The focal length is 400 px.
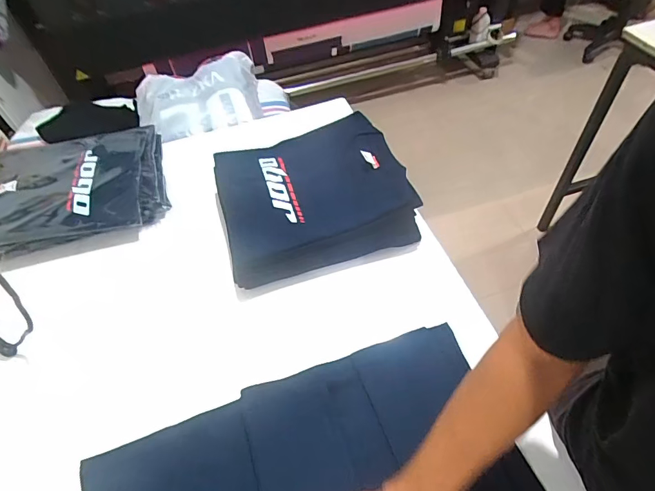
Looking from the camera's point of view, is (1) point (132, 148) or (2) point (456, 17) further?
(2) point (456, 17)

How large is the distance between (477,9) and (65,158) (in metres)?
2.23

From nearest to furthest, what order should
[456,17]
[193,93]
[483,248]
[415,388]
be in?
[415,388] → [193,93] → [483,248] → [456,17]

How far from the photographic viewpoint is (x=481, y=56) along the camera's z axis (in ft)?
8.13

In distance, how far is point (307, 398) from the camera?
0.58m

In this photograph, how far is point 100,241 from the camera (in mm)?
811

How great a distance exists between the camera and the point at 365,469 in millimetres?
560

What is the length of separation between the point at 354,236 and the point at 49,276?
0.56 meters

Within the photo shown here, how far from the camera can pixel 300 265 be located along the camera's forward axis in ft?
2.32

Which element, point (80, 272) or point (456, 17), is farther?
point (456, 17)

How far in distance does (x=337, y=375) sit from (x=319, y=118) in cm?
68.7

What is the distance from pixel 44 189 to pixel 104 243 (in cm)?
18.3

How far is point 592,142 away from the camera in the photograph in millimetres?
1412

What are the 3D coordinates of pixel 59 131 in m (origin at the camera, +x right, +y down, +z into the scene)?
(-0.765, -0.326, 1.153)

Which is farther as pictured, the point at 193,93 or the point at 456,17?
the point at 456,17

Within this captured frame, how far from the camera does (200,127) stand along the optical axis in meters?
1.01

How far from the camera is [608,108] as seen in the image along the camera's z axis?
1.32 m

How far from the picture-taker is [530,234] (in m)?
1.76

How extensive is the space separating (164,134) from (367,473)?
0.89 meters

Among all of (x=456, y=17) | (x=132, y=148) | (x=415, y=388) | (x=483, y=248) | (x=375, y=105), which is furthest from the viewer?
(x=375, y=105)

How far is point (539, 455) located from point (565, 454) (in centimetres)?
2.9

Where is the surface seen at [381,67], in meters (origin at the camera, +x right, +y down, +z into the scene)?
(0.326, -1.070, 2.440)

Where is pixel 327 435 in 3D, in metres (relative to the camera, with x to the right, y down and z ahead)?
(-0.001, 0.272, 0.576)
